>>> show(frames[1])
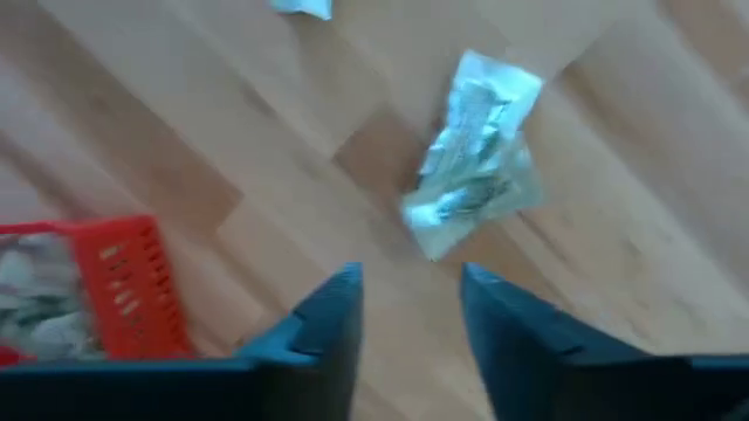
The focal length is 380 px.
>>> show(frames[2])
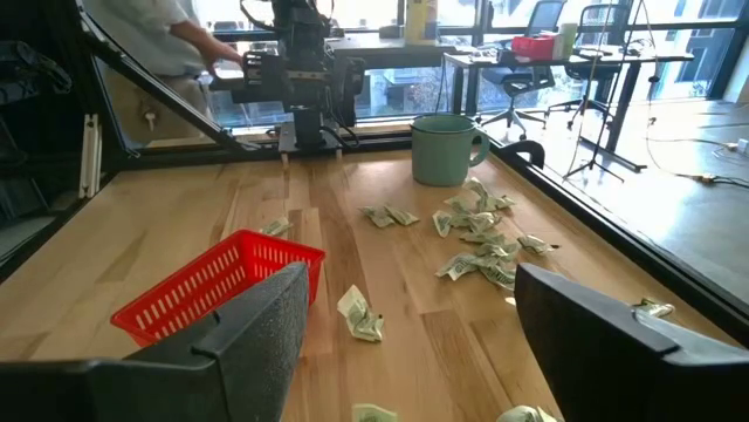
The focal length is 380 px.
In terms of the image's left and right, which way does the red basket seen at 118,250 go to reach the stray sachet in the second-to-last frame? right
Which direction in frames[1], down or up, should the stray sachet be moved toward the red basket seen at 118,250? down
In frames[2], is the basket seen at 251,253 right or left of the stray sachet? left
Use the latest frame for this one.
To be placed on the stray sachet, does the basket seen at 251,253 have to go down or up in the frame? down
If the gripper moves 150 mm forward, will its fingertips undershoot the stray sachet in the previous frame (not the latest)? nope
